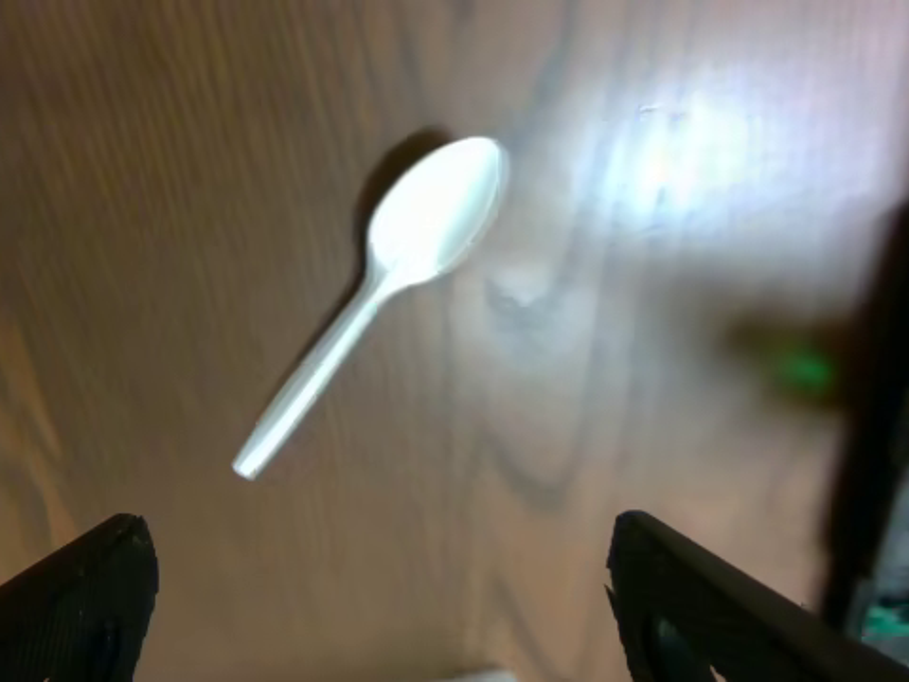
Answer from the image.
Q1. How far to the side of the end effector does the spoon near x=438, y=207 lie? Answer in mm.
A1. 24 millimetres to the right

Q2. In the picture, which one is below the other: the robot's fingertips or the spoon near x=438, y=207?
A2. The robot's fingertips

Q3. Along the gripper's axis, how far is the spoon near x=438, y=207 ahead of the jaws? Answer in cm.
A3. Around 16 centimetres

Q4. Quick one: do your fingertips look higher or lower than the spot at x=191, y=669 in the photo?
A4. Higher

